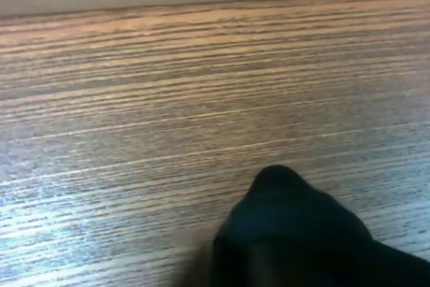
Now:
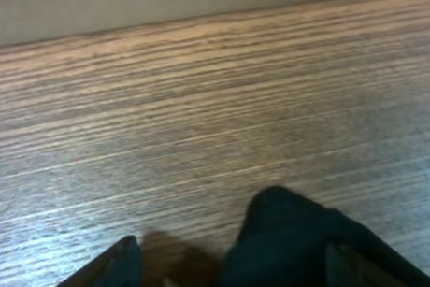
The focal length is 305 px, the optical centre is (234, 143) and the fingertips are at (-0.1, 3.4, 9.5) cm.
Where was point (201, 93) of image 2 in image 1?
[214, 73]
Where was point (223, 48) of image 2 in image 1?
[236, 33]
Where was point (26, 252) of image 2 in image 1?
[52, 206]
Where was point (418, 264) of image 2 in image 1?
[392, 234]
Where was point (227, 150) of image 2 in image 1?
[235, 126]
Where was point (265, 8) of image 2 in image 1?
out of view
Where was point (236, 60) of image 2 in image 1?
[248, 46]
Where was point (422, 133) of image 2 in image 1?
[406, 123]
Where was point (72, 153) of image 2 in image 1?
[95, 120]
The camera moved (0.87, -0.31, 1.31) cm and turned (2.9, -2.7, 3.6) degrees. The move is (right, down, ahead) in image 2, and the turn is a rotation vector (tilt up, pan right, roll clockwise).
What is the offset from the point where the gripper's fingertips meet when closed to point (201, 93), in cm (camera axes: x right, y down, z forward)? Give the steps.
In image 1: (214, 73)
Lens distortion: small
Without the rotation = (214, 73) rotated by (-2.9, 2.7, -3.6) degrees = (225, 90)
Shift in x = 225 - 201 = 24 px
Pixels from centre = 225 - 234 = -9 px
Depth = (focal length × move right - pixels from centre × move ahead) / shift = (305 × 0.87 - (-9) × 1.31) / 24 = (265.35 - (-11.79)) / 24 = 277.14 / 24 = 11.5 cm
Right of the camera = (x - centre x) × depth / focal length = (201 - 234) × 11.5 / 305 = -1.2 cm
Down from the camera = (y - centre y) × depth / focal length = (93 - 143) × 11.5 / 305 = -1.9 cm
From the fingertips = (right, down, depth) - fingertips = (-1.2, -1.9, 11.5) - (-0.1, 3.4, 9.5) = (-1.1, -5.3, 2.0) cm
Would closing now pinch that exact spot? no
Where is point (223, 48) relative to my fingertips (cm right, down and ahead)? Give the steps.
In image 1: (236, 33)
Lens distortion: small
Without the rotation = (236, 33) rotated by (-2.9, 2.7, -3.6) degrees = (244, 50)
Shift in x = 244 - 223 = 21 px
Pixels from centre = 244 - 234 = 10 px
Depth = (focal length × move right - pixels from centre × move ahead) / shift = (305 × 0.87 - 10 × 1.31) / 21 = (265.35 - 13.1) / 21 = 252.25 / 21 = 12.0 cm
Right of the camera = (x - centre x) × depth / focal length = (223 - 234) × 12.0 / 305 = -0.4 cm
Down from the camera = (y - centre y) × depth / focal length = (48 - 143) × 12.0 / 305 = -3.7 cm
From the fingertips = (right, down, depth) - fingertips = (-0.4, -3.7, 12.0) - (-0.1, 3.4, 9.5) = (-0.3, -7.1, 2.5) cm
Would closing now pinch that exact spot? no
